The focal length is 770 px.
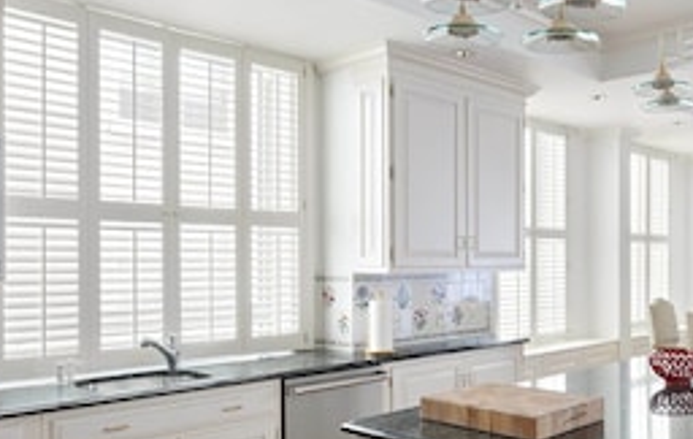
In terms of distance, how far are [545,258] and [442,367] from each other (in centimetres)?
211

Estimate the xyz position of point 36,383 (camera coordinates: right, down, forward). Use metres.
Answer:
(-1.30, 0.73, 3.70)

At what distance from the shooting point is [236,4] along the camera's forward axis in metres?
3.81

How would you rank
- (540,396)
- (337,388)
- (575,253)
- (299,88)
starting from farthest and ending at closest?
(575,253)
(299,88)
(337,388)
(540,396)

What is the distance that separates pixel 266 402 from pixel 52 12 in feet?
6.54

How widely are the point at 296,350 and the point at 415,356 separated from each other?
719 millimetres

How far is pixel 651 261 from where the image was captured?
685cm

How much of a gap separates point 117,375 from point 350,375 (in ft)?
3.52

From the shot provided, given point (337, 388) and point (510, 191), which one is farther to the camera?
point (510, 191)

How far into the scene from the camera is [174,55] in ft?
13.9

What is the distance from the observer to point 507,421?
7.27 ft

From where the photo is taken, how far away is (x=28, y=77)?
3828mm

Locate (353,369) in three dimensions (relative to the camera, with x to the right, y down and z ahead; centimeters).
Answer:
(6, 79, 404)

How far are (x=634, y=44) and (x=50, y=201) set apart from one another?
338cm

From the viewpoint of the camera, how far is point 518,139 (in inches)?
196

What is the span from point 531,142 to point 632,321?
6.28 ft

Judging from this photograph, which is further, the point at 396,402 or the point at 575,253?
the point at 575,253

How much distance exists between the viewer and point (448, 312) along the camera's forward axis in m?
5.09

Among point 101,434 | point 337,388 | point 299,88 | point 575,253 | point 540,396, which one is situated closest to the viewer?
point 540,396

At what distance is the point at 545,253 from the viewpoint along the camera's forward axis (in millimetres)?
6222

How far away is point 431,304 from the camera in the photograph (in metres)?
5.01

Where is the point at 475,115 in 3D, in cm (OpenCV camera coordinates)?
(82, -64, 475)

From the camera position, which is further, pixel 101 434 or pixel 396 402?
pixel 396 402
